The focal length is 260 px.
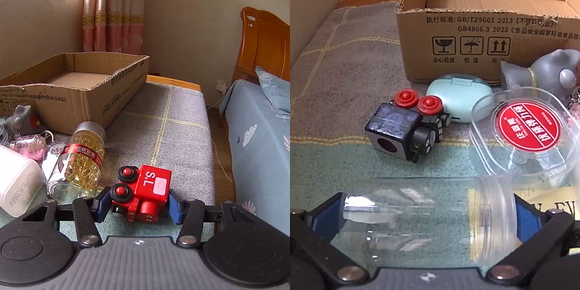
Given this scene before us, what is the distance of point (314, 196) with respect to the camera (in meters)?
0.186

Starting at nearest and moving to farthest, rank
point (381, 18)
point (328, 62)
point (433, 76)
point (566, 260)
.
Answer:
point (566, 260) < point (433, 76) < point (328, 62) < point (381, 18)

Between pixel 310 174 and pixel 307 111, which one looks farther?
pixel 307 111

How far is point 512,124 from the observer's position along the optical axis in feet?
0.549

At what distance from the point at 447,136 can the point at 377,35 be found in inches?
7.23

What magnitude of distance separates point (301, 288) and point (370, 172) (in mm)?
147

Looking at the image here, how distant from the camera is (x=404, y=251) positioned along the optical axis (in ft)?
0.477

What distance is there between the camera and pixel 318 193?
0.187m

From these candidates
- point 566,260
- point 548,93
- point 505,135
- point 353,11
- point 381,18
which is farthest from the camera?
point 353,11

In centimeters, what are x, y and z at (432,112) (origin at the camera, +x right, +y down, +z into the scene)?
(-0.2, -2.4, 19.5)

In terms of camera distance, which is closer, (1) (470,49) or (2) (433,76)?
(1) (470,49)

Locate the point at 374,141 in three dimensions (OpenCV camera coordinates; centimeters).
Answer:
(-4.7, -0.2, 20.1)

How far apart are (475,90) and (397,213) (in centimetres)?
12.8

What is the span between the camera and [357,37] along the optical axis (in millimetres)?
313

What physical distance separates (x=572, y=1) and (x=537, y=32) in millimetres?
252

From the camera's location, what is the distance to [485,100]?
0.184 m

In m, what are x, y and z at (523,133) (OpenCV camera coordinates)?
(0.057, -0.007, 0.163)

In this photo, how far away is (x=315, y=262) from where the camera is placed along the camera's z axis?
6.4cm

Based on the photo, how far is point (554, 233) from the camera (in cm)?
7.9

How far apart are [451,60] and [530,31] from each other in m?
0.076

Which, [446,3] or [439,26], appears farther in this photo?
[446,3]

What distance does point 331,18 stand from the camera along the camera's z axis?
0.371m
